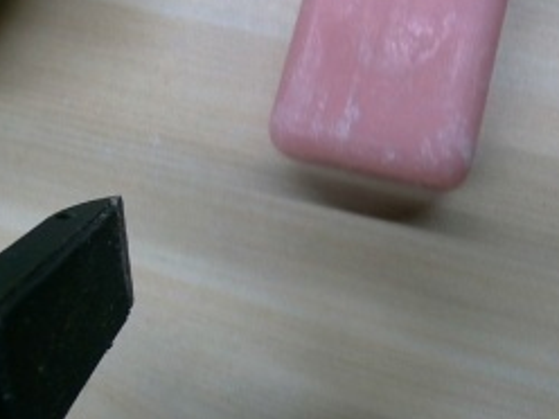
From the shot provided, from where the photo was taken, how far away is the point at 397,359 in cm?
14.3

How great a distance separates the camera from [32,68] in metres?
0.171

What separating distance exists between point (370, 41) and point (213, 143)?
0.062m

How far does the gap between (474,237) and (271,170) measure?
0.211ft

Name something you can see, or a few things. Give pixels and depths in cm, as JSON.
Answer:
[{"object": "soap bar", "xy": [395, 46], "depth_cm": 11.8}]

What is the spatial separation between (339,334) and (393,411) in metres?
0.027

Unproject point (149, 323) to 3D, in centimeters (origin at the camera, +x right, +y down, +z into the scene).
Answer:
(-4.0, 3.5, 15.8)

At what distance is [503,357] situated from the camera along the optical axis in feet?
0.453

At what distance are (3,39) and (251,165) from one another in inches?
3.95

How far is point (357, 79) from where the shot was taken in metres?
0.119

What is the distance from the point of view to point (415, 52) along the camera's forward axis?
117 mm

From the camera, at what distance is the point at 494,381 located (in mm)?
138

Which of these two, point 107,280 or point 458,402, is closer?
point 107,280

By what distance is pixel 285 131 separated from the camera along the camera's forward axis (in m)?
0.125

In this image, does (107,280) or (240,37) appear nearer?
(107,280)

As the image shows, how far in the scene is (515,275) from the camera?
5.45 inches

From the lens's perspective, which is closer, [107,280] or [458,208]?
[107,280]

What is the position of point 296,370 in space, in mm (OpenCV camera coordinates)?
(5, 48, 149)
